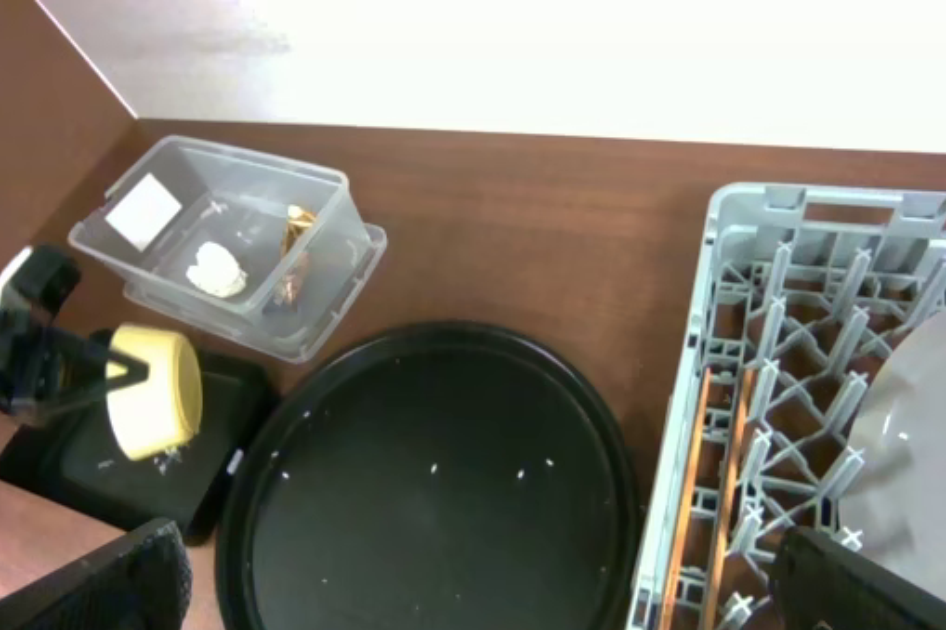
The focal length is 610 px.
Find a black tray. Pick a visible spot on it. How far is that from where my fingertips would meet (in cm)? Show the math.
Where the fingertips would meet: pixel (469, 554), depth ≈ 9.5 cm
Black tray: pixel (428, 539), depth ≈ 50.0 cm
Forward = object depth − fingertip depth = 50.0 − 9.5 = 40.5 cm
Right of the fingertips ≈ -3.5 cm
Down from the fingertips ≈ 13.7 cm
Total distance = √(forward² + right² + down²) = √(40.5² + (-3.5)² + 13.7²) = 42.9 cm
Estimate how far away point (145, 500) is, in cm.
59.5
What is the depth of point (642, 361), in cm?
54.5
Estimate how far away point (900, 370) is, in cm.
40.3
